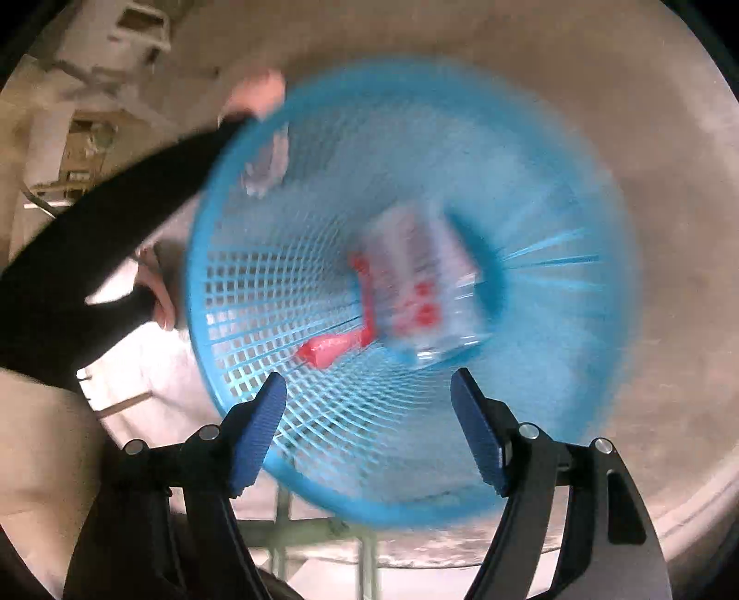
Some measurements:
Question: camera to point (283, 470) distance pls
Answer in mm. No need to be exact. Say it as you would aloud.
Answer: One hundred fifty-five millimetres

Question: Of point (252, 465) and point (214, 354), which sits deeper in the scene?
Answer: Point (214, 354)

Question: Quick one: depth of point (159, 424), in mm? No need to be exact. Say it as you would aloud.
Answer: Six hundred fifty-four millimetres

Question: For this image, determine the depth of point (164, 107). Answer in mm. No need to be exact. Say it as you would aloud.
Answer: Five hundred twenty-eight millimetres

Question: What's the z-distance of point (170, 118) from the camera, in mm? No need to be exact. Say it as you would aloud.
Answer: Five hundred thirty-six millimetres

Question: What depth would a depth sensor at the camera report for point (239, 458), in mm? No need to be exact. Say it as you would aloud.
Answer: Sixty-eight millimetres

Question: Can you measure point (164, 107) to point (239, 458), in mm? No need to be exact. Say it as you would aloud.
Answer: Nine hundred seventy-six millimetres

